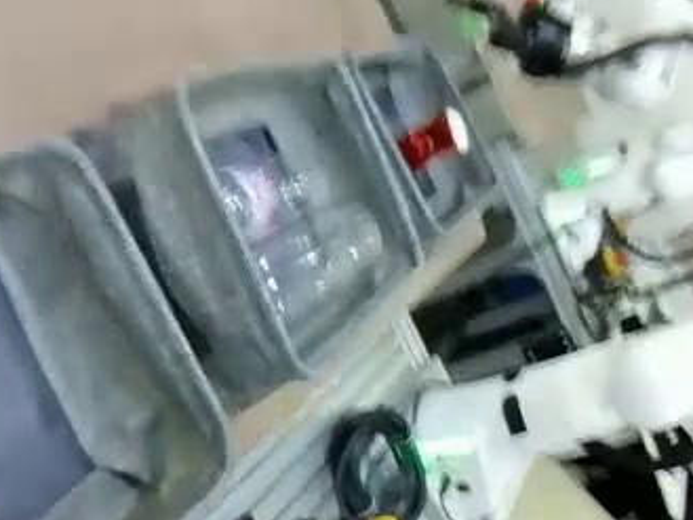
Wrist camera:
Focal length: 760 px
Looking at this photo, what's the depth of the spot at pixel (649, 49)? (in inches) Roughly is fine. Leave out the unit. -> 40
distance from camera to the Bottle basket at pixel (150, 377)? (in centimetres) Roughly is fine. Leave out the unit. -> 44
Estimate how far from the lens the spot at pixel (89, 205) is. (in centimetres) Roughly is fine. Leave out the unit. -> 42
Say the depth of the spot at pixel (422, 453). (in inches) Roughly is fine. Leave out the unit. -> 38
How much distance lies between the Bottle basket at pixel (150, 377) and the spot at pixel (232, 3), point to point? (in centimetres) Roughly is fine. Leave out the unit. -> 48
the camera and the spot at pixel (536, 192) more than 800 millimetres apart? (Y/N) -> Y
